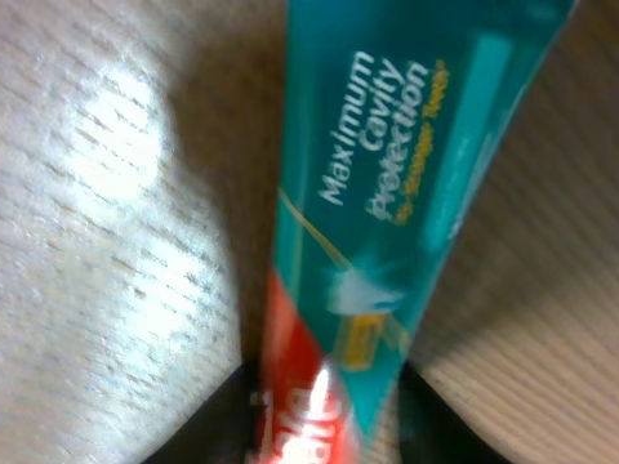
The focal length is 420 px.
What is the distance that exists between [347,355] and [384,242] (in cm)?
2.0

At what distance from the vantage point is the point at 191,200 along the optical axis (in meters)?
0.073

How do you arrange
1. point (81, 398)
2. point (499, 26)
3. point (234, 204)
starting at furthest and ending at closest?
point (81, 398) > point (234, 204) > point (499, 26)

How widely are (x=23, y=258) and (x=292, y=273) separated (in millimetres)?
51

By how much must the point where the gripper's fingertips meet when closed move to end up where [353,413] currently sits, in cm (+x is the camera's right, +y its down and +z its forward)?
(0.8, -0.2, -2.1)

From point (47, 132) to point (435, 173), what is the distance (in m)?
0.058

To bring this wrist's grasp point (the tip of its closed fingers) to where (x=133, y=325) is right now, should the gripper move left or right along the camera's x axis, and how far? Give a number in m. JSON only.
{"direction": "left", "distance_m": 0.036}

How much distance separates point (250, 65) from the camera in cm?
6.1

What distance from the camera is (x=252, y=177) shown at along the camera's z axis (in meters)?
0.070

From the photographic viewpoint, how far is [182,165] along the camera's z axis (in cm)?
6.9

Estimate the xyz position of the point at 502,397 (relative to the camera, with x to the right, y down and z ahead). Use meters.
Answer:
(0.051, 0.043, 0.108)

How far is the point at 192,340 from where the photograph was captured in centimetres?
9.0

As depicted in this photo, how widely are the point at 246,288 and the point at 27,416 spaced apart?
6.7cm

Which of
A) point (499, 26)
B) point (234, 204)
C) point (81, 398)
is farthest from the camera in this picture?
point (81, 398)

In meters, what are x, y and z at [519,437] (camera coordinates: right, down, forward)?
(0.060, 0.059, 0.119)

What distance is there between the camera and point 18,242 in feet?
0.244

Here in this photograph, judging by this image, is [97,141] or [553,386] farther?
[553,386]

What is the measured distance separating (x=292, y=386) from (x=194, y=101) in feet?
0.162

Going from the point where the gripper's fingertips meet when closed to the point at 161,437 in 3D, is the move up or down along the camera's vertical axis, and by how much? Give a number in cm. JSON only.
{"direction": "down", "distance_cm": 1.9}

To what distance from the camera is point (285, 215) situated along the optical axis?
0.063 meters

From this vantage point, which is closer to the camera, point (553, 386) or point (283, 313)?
point (283, 313)

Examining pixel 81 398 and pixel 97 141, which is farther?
pixel 81 398

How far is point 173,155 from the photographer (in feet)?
0.223

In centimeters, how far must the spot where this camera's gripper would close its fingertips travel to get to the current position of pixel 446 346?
3.2

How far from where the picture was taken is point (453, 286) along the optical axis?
0.087 metres

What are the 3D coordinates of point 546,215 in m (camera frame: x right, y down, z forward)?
(0.045, -0.003, 0.079)
